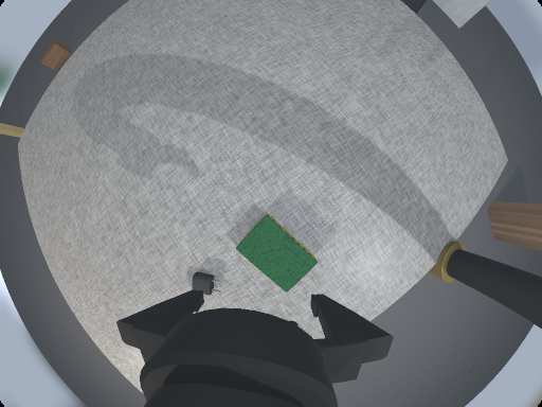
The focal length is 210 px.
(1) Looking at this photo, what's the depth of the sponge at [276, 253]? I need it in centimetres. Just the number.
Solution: 29.8
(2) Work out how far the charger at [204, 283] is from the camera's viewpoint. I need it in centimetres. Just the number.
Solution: 31.0
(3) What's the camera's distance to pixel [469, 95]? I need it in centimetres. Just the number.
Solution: 30.3
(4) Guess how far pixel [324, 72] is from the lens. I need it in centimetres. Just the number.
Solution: 31.5
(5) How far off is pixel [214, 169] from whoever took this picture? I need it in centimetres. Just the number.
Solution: 32.7
